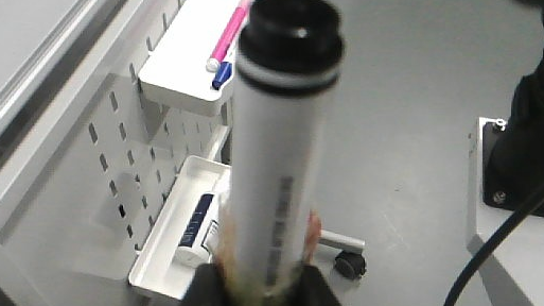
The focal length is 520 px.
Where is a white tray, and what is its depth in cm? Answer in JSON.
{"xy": [156, 275], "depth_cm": 63.8}
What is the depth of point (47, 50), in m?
0.344
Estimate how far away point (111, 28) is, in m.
0.438
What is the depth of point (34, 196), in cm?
38.5
